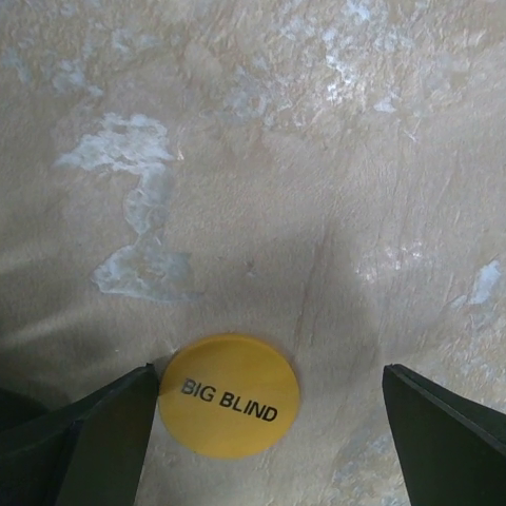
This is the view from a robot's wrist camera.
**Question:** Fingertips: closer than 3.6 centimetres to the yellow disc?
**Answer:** yep

